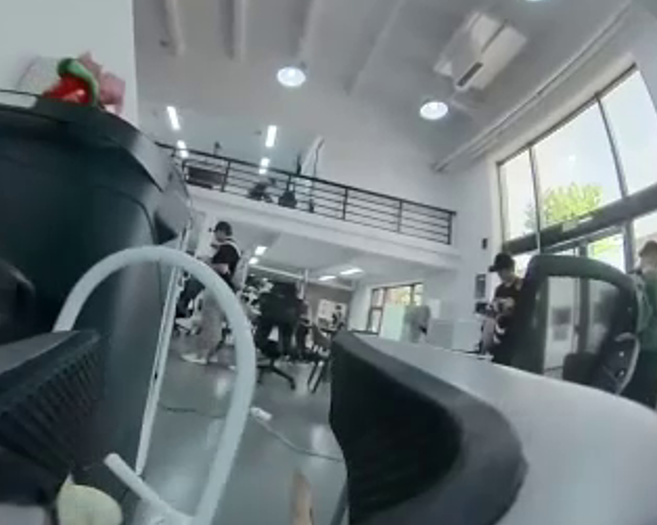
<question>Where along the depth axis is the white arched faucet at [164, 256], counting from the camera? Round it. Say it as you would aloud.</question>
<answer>twenty-seven centimetres</answer>
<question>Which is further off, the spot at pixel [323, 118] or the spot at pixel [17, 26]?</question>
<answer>the spot at pixel [323, 118]</answer>
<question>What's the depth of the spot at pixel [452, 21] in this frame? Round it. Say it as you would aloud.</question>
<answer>four hundred fifty-three centimetres</answer>
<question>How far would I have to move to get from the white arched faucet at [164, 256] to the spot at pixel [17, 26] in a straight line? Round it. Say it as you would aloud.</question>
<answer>two hundred three centimetres</answer>
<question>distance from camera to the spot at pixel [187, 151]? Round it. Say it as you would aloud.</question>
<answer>five hundred seventy-eight centimetres</answer>
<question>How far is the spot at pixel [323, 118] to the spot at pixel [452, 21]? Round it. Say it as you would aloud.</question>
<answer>three hundred eighteen centimetres</answer>
